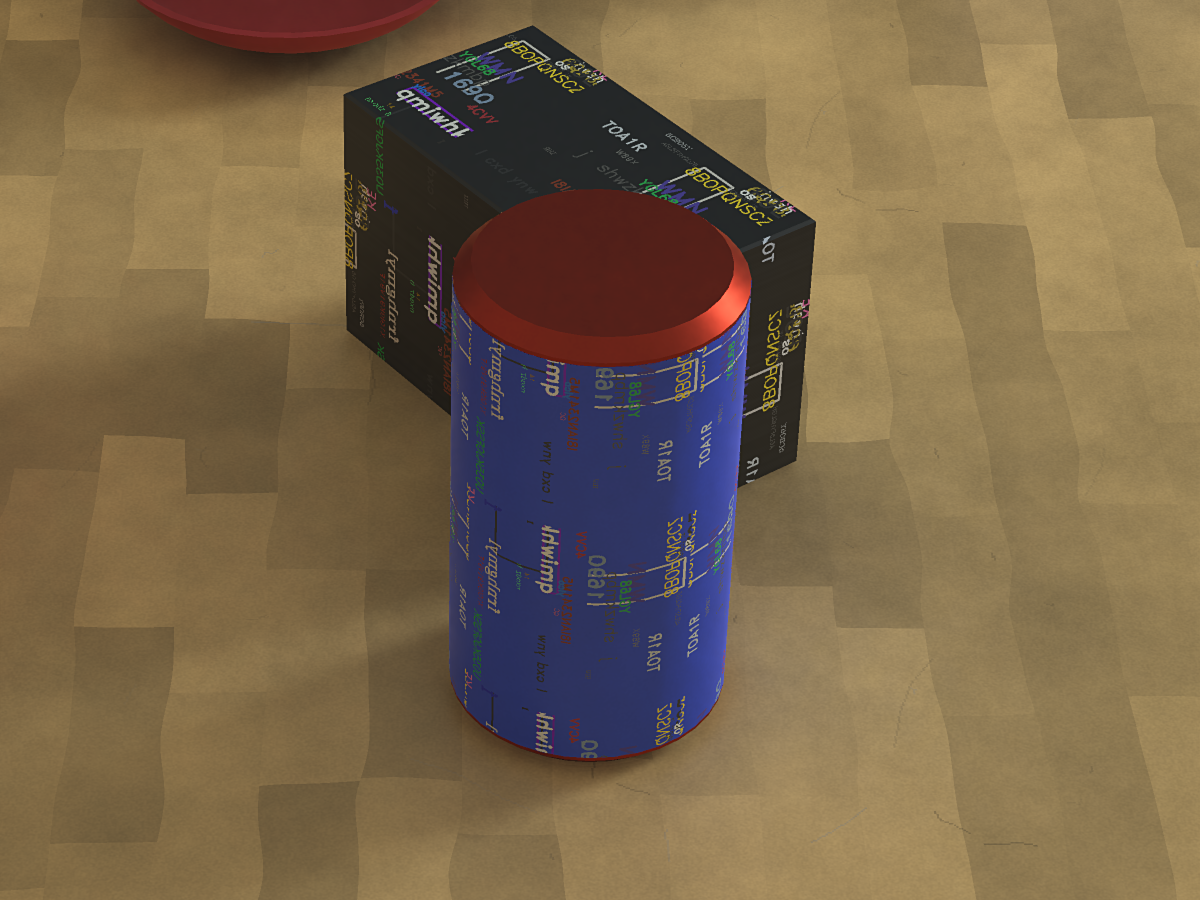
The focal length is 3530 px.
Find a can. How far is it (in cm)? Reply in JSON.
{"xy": [594, 471], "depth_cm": 77.0}
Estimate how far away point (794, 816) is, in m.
0.814
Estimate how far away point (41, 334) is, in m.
0.957
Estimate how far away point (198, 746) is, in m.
0.827
